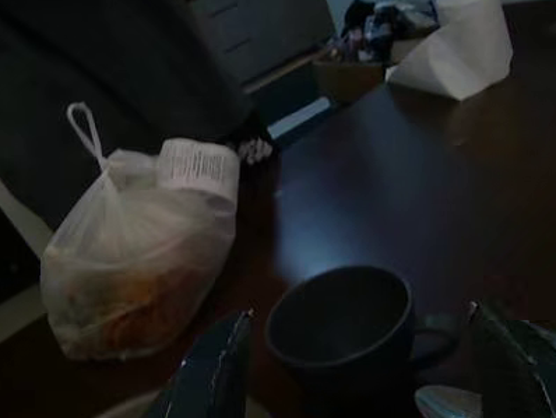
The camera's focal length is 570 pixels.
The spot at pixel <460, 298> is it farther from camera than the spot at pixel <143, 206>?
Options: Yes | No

No

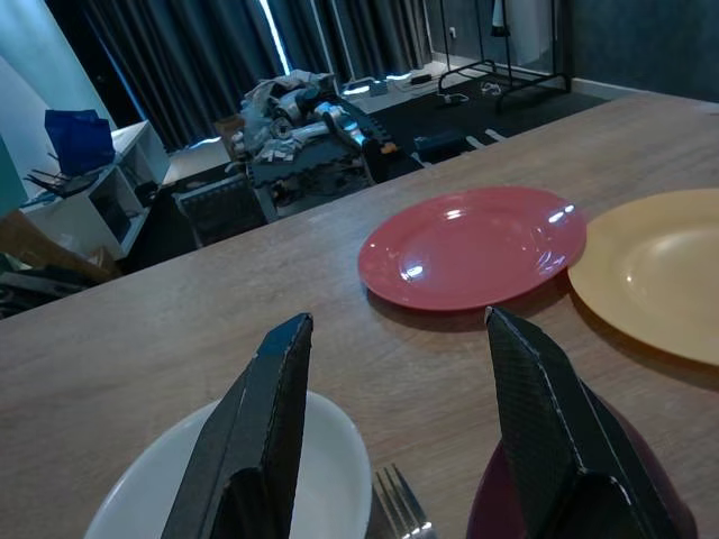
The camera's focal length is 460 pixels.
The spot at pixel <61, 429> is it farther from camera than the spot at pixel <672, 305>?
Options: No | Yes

Yes

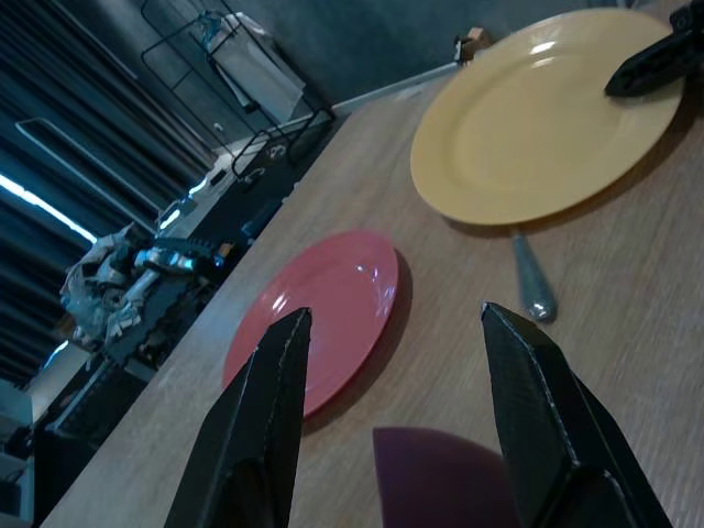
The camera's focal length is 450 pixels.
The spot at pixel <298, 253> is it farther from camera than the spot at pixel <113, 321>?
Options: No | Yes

No

